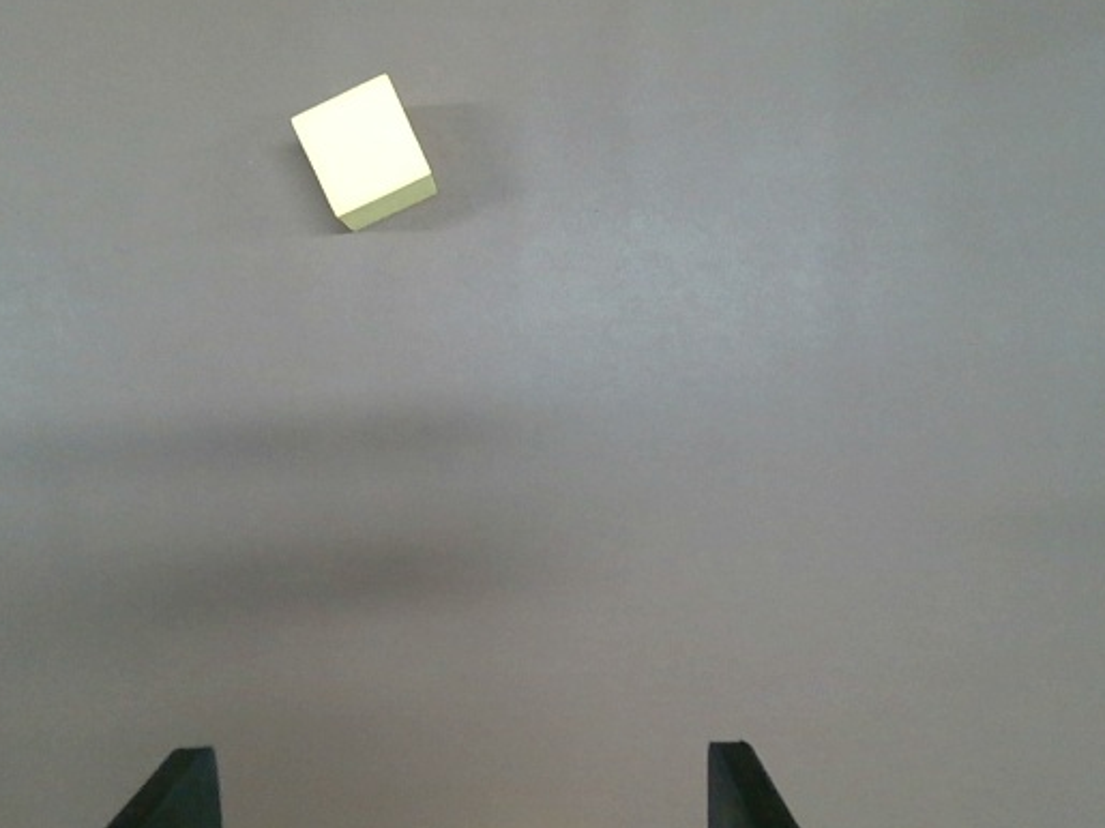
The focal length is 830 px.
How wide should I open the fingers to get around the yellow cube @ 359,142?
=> 2 in
